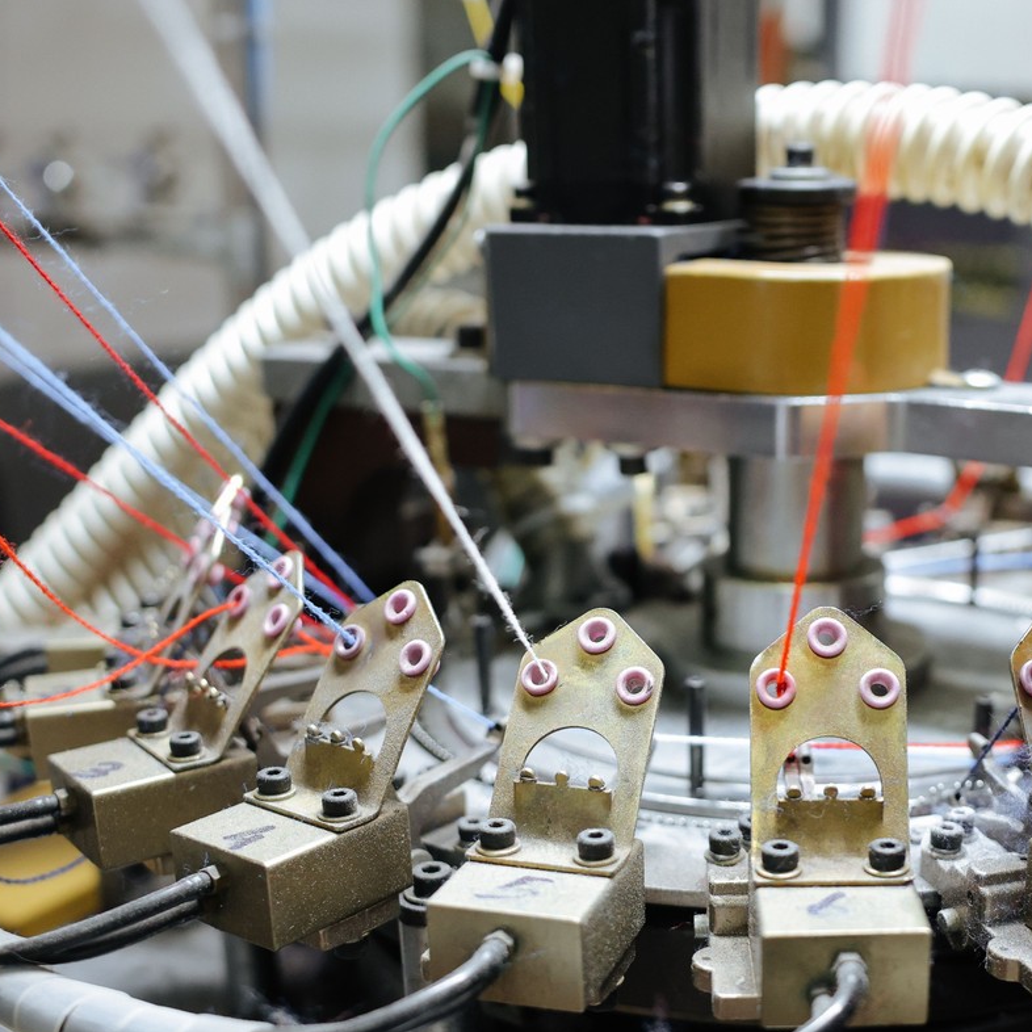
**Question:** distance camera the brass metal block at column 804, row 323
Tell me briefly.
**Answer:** Somewhere near 518mm.

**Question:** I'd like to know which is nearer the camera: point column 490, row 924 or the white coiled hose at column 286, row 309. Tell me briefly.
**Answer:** Point column 490, row 924.

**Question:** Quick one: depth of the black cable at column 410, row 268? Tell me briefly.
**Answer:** Depth: 602mm.

